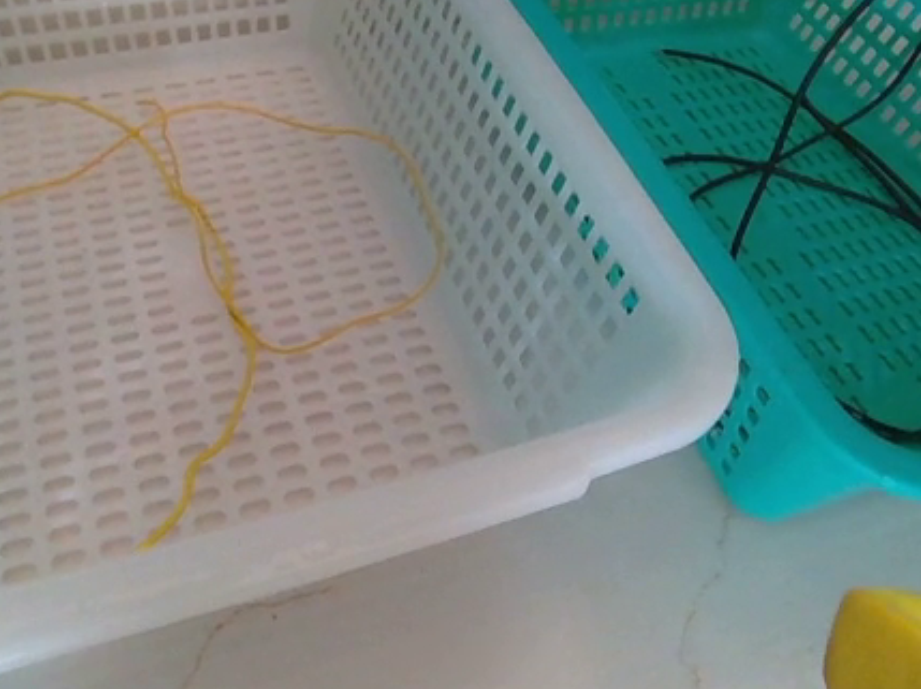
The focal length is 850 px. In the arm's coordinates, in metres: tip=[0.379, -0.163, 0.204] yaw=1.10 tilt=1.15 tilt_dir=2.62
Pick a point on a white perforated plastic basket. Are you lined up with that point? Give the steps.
White perforated plastic basket: at (647, 327)
Where the gripper would land if lowered straight down: below the image
Error right in the image ≈ 0.081 m
Error up in the image ≈ 0.124 m
Image right, in the arm's axes = (cos(yaw), sin(yaw)) = (cos(1.10), sin(1.10)) = (0.454, 0.891)
Image up, in the arm's axes = (-sin(yaw), cos(yaw)) = (-0.891, 0.454)
Move = error right × image right + error up × image up = 0.081 × (0.454, 0.891) + 0.124 × (-0.891, 0.454) = (-0.074, 0.128) m
Target = tip + move = (0.379, -0.163) + (-0.074, 0.128) = (0.305, -0.035) m
Distance to move = √((-0.074)² + 0.128²) = 0.148 m
Lined up (within 0.02 m)? 0.148 ≥ 0.02, so no
